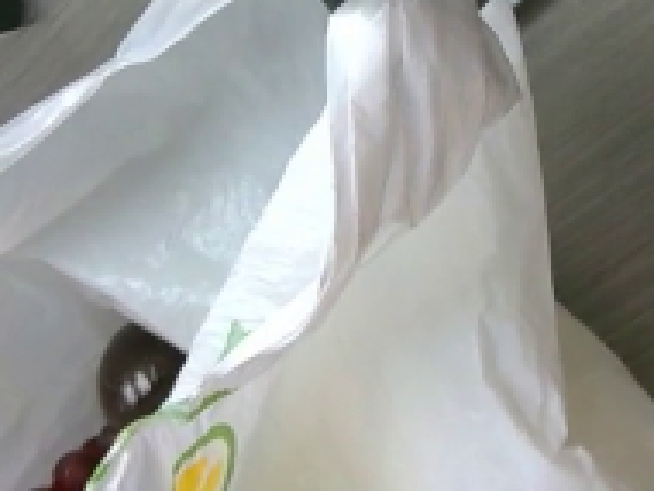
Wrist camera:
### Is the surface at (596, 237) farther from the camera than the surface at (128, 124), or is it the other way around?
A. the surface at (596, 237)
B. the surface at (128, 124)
A. the surface at (596, 237)

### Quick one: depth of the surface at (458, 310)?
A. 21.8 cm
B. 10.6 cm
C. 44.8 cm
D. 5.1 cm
A. 21.8 cm

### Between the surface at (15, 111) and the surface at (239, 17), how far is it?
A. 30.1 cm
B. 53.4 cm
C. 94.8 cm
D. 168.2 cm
A. 30.1 cm

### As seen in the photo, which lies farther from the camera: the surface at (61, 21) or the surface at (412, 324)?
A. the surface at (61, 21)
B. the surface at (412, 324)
A. the surface at (61, 21)

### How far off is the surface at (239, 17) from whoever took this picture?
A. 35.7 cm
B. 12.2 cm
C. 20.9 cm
C. 20.9 cm

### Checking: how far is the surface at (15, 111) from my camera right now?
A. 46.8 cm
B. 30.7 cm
A. 46.8 cm

